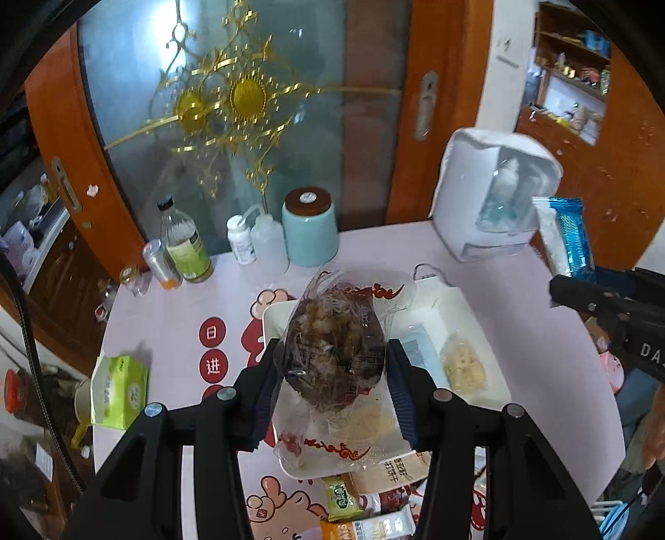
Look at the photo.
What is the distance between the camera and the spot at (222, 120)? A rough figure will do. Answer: That's 36 centimeters.
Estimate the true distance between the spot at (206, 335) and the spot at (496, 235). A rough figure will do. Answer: Just about 61 centimeters.
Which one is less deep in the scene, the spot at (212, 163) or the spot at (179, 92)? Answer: The spot at (179, 92) is in front.
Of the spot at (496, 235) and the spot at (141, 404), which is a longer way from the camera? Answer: The spot at (496, 235) is farther.
